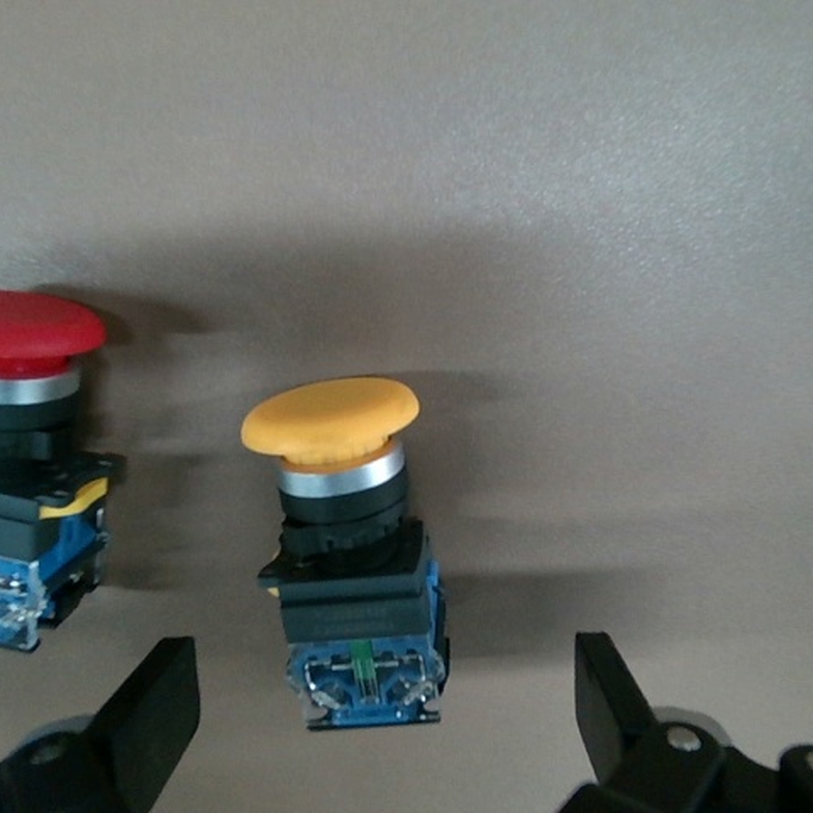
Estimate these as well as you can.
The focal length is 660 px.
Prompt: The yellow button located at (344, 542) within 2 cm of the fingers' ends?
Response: no

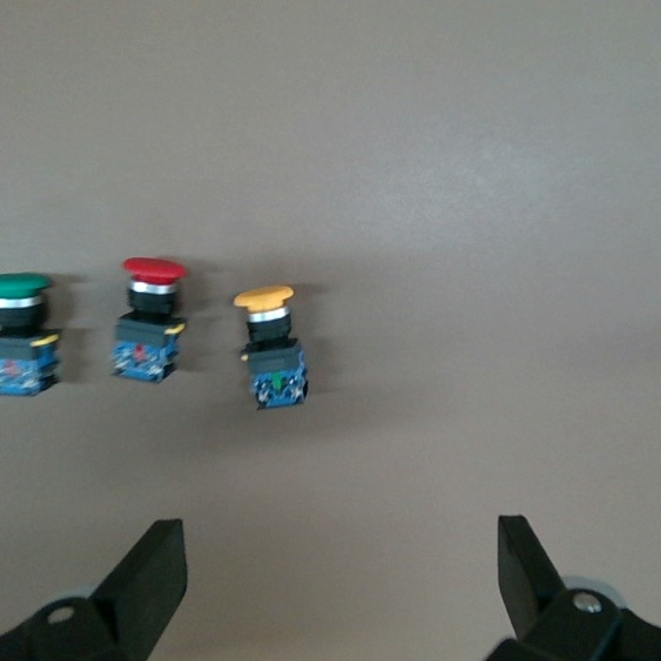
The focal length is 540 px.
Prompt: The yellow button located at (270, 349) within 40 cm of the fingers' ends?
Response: yes

